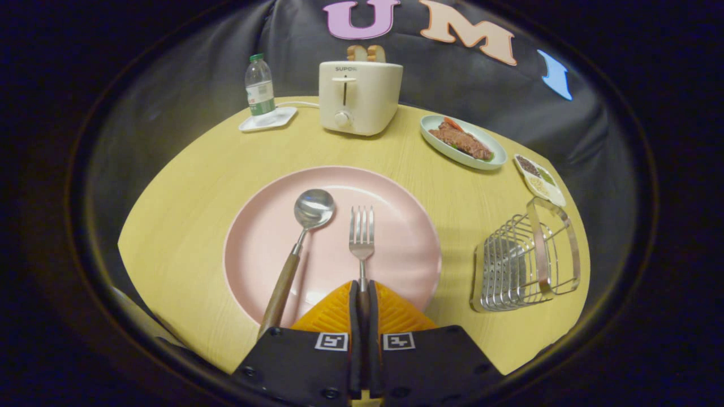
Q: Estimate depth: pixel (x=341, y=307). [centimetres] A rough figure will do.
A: Estimated at 10 centimetres.
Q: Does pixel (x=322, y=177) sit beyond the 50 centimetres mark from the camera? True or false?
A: False.
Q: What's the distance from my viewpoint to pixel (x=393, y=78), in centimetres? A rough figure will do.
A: Approximately 25 centimetres.
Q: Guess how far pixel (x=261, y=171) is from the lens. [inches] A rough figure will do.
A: 10 inches or so.
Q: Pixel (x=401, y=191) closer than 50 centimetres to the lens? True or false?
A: True.
